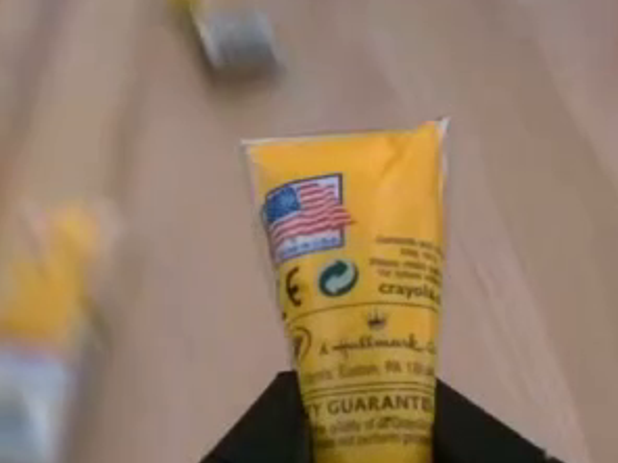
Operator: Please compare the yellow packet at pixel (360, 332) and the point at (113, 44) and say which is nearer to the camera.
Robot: The yellow packet at pixel (360, 332) is the nearer one.
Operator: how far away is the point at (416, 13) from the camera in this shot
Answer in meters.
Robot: Roughly 0.35 m from the viewpoint.
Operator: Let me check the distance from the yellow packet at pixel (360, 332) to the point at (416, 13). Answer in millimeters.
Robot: About 297 mm, straight-line.
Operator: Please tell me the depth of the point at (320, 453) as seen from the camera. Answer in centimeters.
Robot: Somewhere near 8 cm.
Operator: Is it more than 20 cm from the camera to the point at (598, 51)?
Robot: yes
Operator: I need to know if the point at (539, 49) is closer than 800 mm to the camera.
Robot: yes
